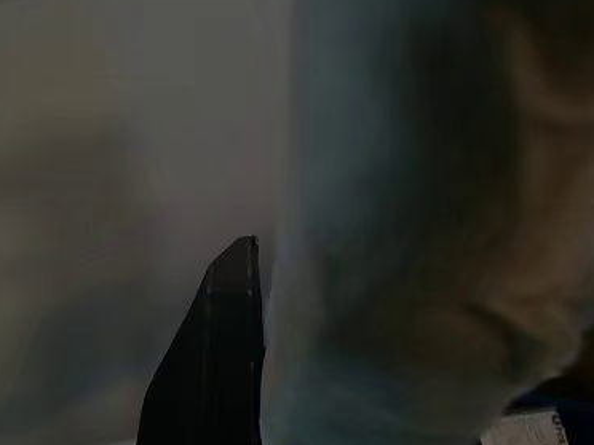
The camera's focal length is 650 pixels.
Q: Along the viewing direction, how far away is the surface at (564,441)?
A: 76.9 centimeters
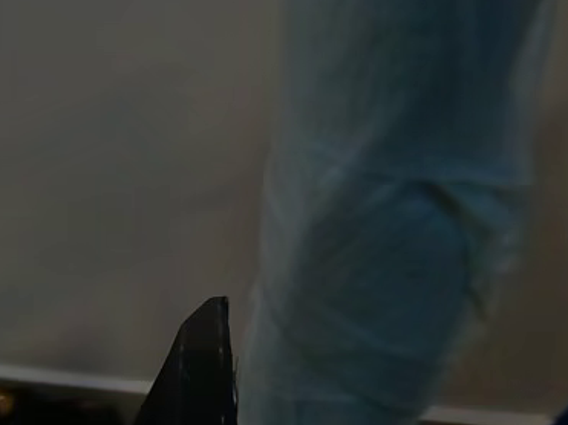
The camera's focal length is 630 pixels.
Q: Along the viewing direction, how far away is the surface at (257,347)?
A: 6.1 centimeters
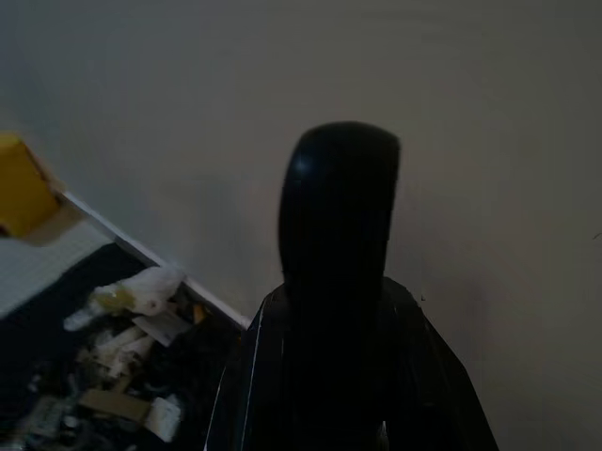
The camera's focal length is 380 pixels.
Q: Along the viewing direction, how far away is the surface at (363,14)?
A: 22.3 centimeters
